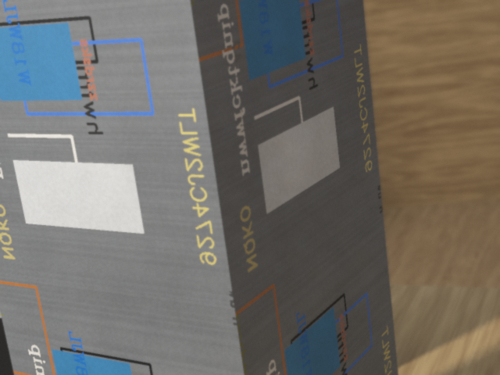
How far away does point [204, 79] sit from the point where this was shot (centimetres)?
Answer: 18.0 centimetres from the camera.
I'm wondering how far point [204, 79] is from point [232, 350]. [centimetres]
Answer: My estimate is 5.8 centimetres.
What's the as-the-crow-flies distance from point [376, 281] to point [1, 364] (centimetres)?
Answer: Just about 14.2 centimetres.
Depth ordering question: point [376, 281] in front of point [98, 77] relative to the camera? True or false?
Answer: False.
Checking: how far is point [297, 214] from my camera right now (centimetres)?
Answer: It's about 21.3 centimetres away.
